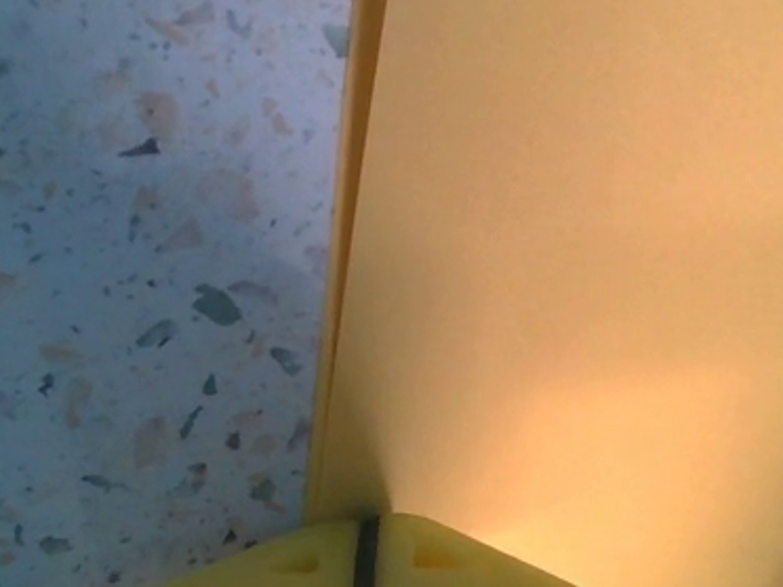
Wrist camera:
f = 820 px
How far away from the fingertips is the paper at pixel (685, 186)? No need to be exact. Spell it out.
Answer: two inches
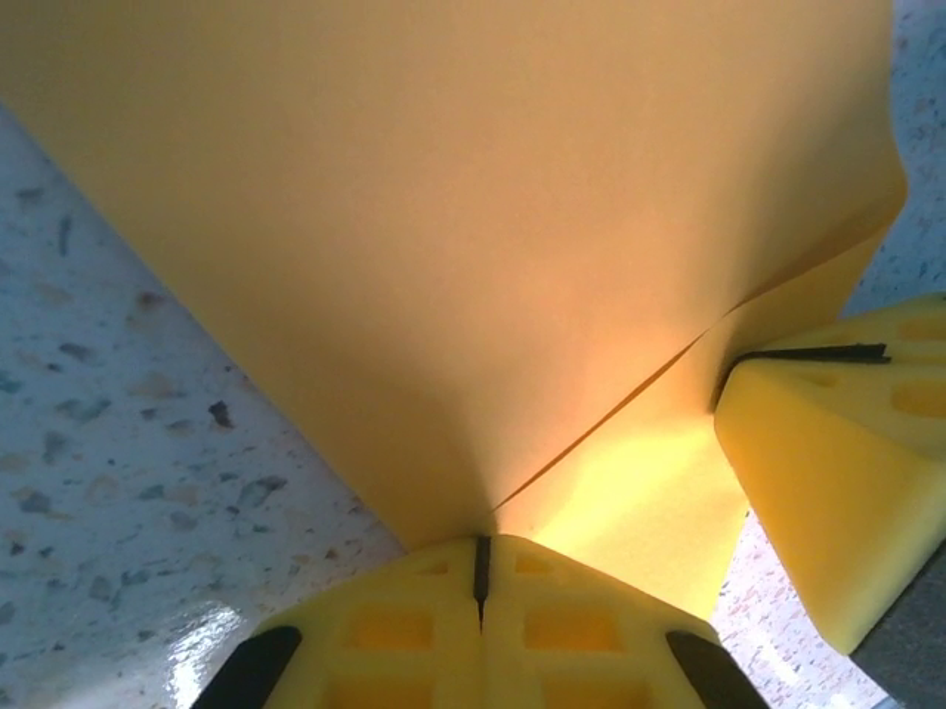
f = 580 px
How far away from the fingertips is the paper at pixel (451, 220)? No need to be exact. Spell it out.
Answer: two inches
